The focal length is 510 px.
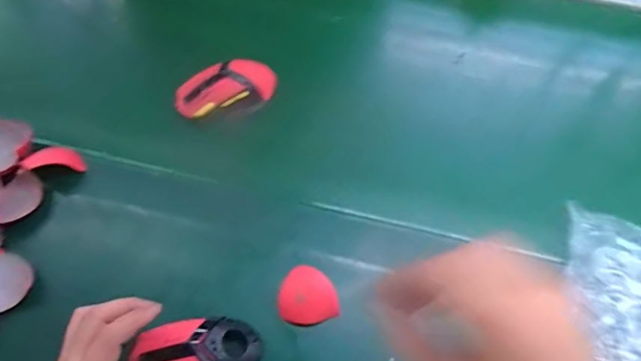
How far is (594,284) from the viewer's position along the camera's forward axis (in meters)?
0.51

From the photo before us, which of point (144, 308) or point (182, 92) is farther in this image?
point (182, 92)

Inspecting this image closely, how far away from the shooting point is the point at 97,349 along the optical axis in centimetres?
42.1

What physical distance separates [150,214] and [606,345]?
1.617 ft

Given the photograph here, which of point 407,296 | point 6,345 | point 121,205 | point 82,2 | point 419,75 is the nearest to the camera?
point 407,296

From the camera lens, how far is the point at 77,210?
58.7 cm

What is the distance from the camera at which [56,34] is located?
821mm

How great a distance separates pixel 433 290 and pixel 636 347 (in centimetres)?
31.9

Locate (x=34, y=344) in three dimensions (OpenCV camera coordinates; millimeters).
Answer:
(-299, 171, 536)

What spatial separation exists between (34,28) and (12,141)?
0.32 metres

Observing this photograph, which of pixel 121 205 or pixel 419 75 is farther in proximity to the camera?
pixel 419 75

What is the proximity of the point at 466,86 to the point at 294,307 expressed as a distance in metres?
0.36

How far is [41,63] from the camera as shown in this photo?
809 mm

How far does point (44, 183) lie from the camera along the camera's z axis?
580 mm

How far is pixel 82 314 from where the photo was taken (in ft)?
1.48

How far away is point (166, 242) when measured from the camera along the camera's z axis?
1.952ft

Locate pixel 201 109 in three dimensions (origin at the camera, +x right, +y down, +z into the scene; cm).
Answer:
(-14.0, -8.4, 60.7)

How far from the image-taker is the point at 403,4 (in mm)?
712

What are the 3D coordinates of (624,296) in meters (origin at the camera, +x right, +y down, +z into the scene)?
(0.294, 0.112, 0.497)

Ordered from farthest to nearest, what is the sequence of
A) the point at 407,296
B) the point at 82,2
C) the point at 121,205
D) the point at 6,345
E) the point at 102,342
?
the point at 82,2, the point at 121,205, the point at 6,345, the point at 102,342, the point at 407,296

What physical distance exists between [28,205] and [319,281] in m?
0.33

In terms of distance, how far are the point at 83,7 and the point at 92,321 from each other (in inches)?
22.62

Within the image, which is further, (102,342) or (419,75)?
(419,75)
